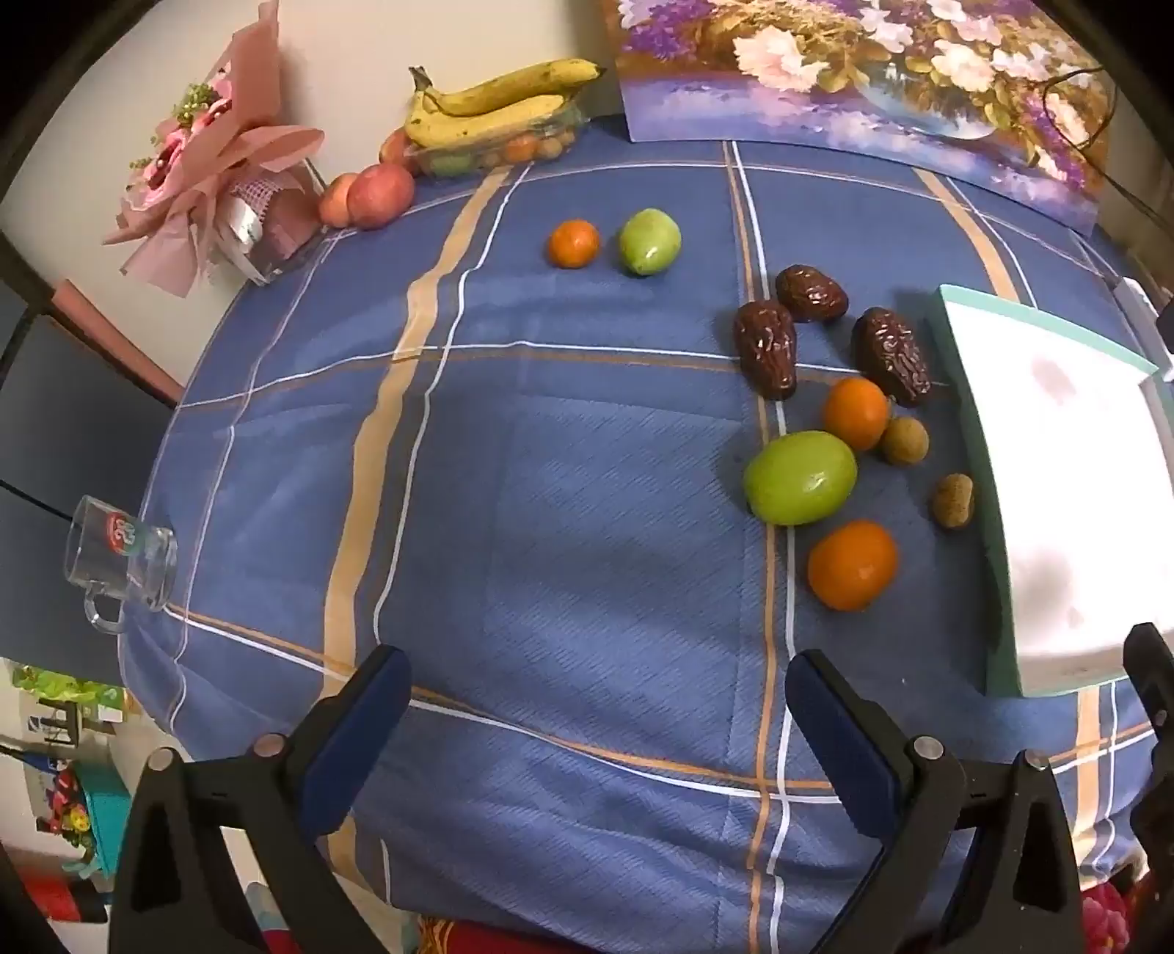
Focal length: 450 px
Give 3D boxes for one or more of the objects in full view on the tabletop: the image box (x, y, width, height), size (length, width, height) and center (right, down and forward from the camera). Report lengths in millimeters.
1. orange tangerine: [807, 520, 92, 91], [36, 31, 31], [105, 36, 157] mm
2. green jujube fruit: [743, 431, 115, 95], [48, 34, 30], [89, 3, 176] mm
3. dried red date: [734, 301, 64, 99], [47, 31, 25], [89, -64, 209] mm
4. dried red date: [776, 264, 73, 57], [42, 28, 24], [125, -102, 218] mm

